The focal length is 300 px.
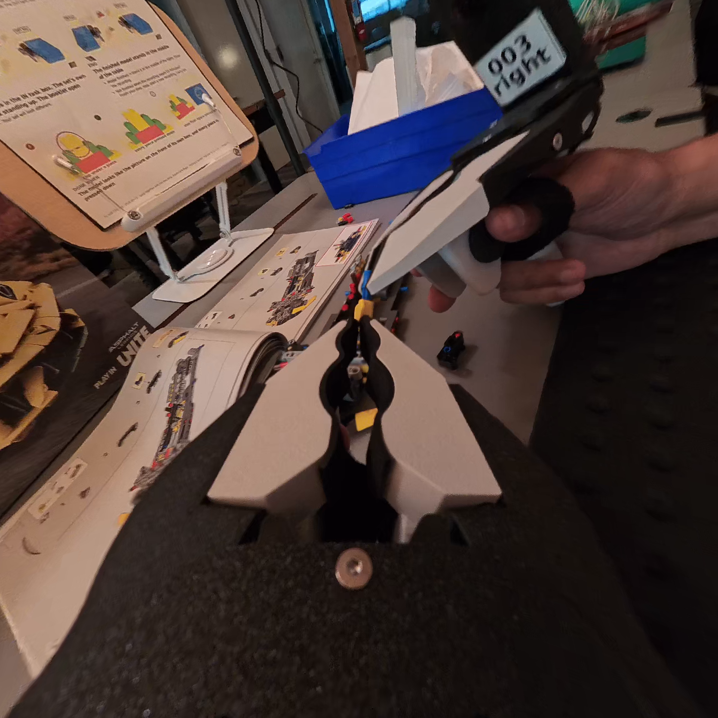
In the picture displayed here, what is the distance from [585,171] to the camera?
0.15m

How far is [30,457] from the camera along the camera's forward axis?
307mm

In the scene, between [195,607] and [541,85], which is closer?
[195,607]

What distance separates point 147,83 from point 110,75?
4.1 centimetres

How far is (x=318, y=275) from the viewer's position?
0.39 metres

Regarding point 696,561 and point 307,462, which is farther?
point 696,561

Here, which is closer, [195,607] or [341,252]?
[195,607]

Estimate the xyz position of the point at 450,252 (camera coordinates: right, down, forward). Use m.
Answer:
(0.044, -0.051, 0.145)

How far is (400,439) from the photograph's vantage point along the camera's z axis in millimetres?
77

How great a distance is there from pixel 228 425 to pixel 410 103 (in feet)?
1.57

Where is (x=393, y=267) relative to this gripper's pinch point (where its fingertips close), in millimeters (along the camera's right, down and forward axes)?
(15, -27, -18)

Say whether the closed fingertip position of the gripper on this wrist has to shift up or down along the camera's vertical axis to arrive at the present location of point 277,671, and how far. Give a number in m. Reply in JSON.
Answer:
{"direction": "down", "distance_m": 0.056}

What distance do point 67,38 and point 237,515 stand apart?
622 mm

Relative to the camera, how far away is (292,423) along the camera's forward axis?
0.08 meters

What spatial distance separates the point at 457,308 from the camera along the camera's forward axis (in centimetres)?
27.1

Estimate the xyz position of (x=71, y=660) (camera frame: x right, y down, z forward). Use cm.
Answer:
(-4.1, 4.3, 4.3)

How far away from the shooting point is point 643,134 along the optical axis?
0.36 metres

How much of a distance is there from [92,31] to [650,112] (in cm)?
73.0

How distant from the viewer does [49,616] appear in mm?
205

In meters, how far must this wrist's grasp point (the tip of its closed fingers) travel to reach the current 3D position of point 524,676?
0.13

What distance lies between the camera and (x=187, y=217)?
2250 millimetres

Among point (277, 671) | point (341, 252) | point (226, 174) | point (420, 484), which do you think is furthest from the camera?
point (226, 174)

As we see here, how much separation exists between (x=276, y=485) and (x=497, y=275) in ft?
0.50

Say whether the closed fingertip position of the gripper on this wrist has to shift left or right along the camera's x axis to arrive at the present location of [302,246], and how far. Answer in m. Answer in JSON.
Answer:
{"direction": "left", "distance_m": 0.089}

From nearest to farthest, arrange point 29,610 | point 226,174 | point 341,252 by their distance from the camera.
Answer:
1. point 29,610
2. point 341,252
3. point 226,174

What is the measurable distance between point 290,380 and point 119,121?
52.5 cm

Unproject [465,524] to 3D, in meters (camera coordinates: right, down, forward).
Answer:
(0.021, 0.033, 0.060)
